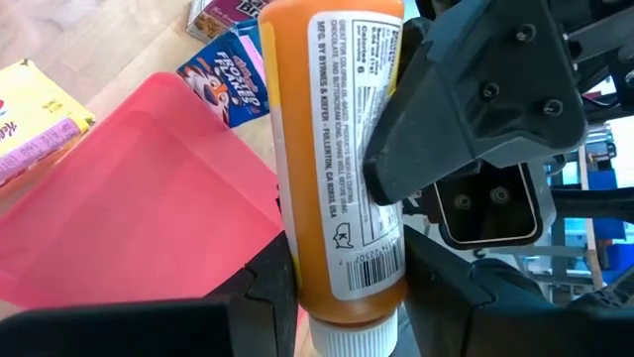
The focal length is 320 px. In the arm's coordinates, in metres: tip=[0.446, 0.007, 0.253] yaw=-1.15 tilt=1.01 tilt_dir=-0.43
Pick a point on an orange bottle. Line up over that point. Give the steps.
Orange bottle: pixel (331, 39)
Where the gripper would land: (102, 252)
Error right in the picture: about -0.050 m, ignoring height (the point only appears right of the landing spot because of the viewpoint)
Error up in the picture: about 0.033 m
Picture right, in the arm's axes = (cos(yaw), sin(yaw)) = (cos(-1.15), sin(-1.15)) = (0.408, -0.913)
Picture up, in the arm's axes = (-sin(yaw), cos(yaw)) = (0.913, 0.408)
Move = error right * picture right + error up * picture up = -0.050 * (0.408, -0.913) + 0.033 * (0.913, 0.408) = (0.010, 0.059) m
New position = tip + move = (0.446, 0.007) + (0.010, 0.059) = (0.456, 0.066) m
Length of the move = sqrt(0.010^2 + 0.059^2) = 0.060 m
Lined up to begin with (within 0.02 m)? 0.060 >= 0.02, so no
